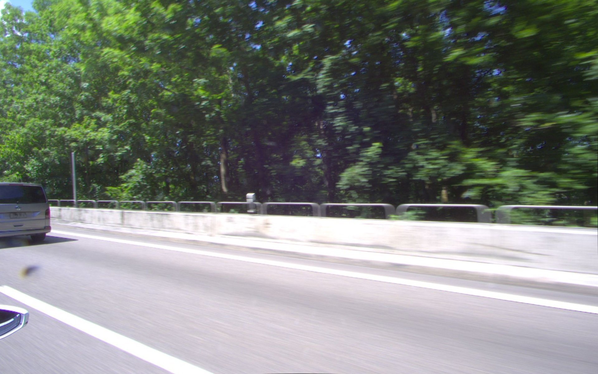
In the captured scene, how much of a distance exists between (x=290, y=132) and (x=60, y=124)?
2118 cm

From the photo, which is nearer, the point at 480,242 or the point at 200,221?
the point at 480,242

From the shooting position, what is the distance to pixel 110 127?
21.0 m

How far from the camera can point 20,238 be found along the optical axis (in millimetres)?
11126

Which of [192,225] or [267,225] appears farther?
[192,225]

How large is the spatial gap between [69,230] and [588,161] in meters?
19.3

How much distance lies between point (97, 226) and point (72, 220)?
3.81 meters

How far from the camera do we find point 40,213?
9619 mm

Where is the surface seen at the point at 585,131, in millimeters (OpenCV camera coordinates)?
(7998, -1648, 8561)

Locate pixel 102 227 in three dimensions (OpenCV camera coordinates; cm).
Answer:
(-861, 146, 1338)

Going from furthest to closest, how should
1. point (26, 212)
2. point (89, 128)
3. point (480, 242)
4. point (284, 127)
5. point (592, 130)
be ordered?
1. point (89, 128)
2. point (284, 127)
3. point (26, 212)
4. point (592, 130)
5. point (480, 242)

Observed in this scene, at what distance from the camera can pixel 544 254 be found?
18.2 ft

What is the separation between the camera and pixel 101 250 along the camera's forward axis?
29.0 ft

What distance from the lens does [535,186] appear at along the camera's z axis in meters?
9.03

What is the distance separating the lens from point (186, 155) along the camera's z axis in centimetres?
1906

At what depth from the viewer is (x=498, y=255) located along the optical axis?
5.92 metres

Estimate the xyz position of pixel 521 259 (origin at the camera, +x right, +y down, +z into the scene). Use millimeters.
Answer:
(4158, 1203, 5725)

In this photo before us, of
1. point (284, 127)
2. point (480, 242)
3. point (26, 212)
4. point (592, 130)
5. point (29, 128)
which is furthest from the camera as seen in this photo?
point (29, 128)

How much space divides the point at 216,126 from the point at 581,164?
15.6m

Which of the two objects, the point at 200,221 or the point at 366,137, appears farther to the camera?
the point at 366,137

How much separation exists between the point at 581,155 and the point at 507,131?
9.26m

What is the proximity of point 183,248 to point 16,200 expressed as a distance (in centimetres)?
528

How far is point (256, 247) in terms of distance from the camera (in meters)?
8.35
